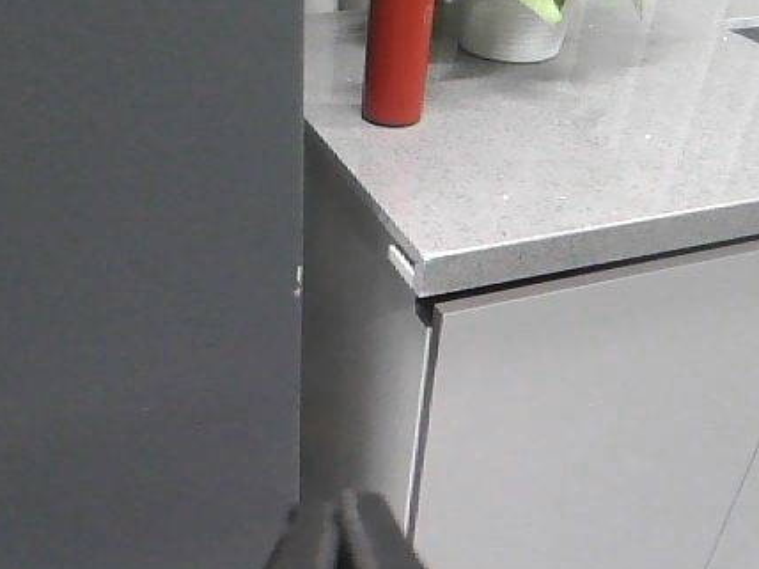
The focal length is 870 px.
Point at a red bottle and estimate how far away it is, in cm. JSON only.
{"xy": [399, 15], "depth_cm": 84.2}
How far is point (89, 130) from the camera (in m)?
0.547
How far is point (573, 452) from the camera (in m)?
0.942
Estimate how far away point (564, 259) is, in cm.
76.8
